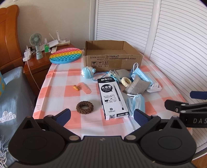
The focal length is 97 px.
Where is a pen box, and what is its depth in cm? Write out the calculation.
Pixel: (112, 99)
Opposite edges: (101, 100), (122, 95)
Span in pixels = sqrt((122 - 101)**2 + (100 - 95)**2) = 22 px
Actual span ~ 6.5 cm
Depth = focal length * actual span / span in pixels = 97 * 6.5 / 22 = 28.7 cm
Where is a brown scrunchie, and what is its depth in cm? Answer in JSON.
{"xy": [85, 107], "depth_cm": 27.1}
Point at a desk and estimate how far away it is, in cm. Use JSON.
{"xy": [62, 72], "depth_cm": 39.5}
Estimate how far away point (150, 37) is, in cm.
49.7
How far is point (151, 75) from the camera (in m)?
0.377
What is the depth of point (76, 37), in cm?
100.1
